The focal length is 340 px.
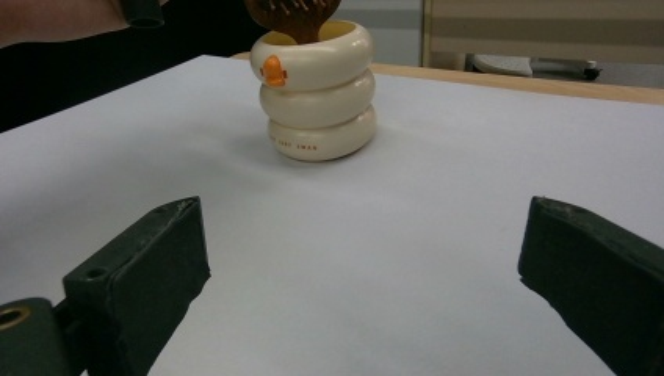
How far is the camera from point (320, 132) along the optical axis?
28.1cm

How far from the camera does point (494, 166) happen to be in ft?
0.882

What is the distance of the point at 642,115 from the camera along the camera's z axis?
30.3 cm

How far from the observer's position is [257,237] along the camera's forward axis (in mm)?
237

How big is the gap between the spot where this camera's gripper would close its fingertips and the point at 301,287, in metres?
0.104

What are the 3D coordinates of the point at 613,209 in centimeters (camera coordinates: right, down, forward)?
(18.2, 1.4, 21.8)

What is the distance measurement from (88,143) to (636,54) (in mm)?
1497

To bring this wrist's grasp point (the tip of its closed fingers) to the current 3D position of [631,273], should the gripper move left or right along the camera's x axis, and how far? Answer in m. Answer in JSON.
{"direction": "right", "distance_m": 0.046}

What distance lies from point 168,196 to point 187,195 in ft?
0.056

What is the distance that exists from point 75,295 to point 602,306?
0.324ft

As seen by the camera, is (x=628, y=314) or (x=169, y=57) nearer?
(x=628, y=314)

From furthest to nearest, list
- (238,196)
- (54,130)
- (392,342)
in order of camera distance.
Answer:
1. (54,130)
2. (238,196)
3. (392,342)

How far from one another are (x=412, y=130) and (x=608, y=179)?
156 mm

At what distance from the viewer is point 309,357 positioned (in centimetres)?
16.5

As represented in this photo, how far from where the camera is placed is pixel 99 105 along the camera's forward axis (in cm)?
49.7

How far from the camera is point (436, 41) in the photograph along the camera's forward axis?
1426 millimetres

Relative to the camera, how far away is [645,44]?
106.6cm

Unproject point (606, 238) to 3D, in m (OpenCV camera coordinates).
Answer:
(0.055, 0.010, 0.067)

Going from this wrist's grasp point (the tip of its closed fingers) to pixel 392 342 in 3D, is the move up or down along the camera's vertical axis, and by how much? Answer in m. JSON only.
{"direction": "down", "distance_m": 0.069}

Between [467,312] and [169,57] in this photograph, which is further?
[169,57]

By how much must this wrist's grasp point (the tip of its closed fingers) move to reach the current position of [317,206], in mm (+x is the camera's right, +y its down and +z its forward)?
(-19, 7, 144)

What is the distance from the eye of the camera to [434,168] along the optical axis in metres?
0.276

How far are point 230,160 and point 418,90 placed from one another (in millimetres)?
233

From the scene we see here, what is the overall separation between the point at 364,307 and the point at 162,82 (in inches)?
20.64

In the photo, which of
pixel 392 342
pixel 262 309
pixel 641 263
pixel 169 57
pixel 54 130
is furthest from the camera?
pixel 169 57

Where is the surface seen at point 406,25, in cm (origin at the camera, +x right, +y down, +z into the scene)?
(31.3, -67.4, 141.4)
